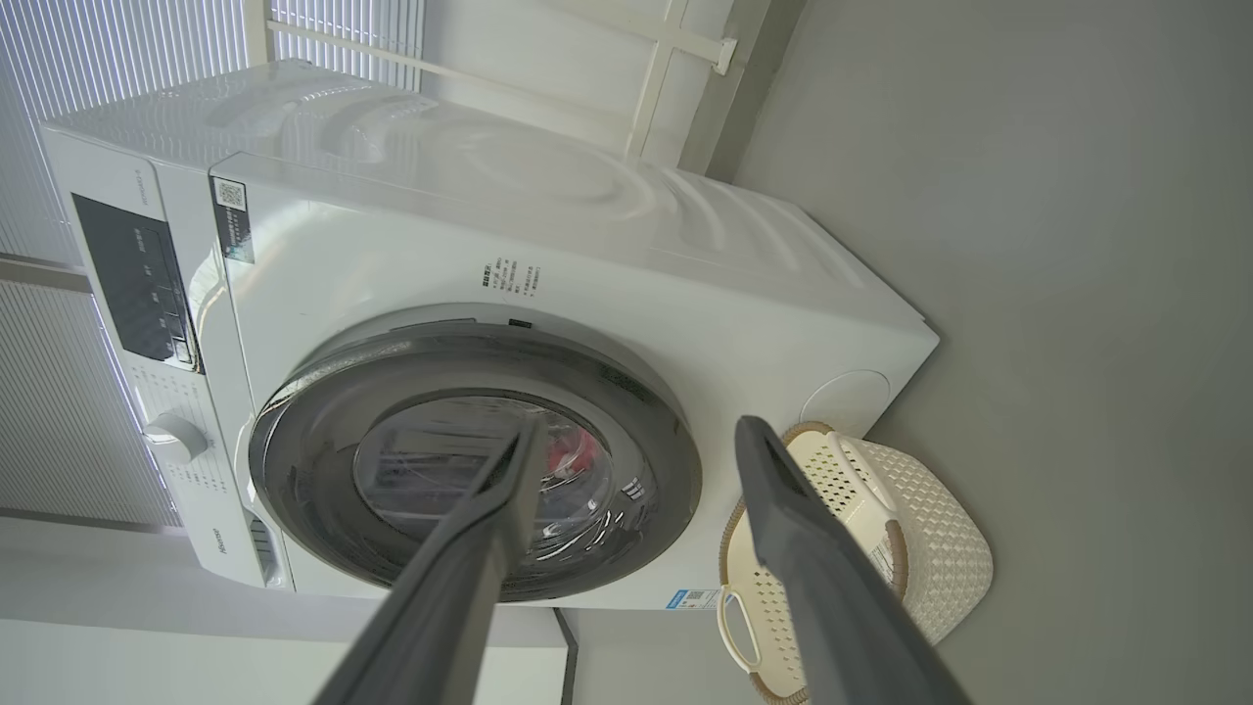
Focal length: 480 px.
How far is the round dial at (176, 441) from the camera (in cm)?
48.9
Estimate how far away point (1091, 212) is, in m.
0.391
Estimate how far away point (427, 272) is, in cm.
40.8
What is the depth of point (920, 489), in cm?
43.6
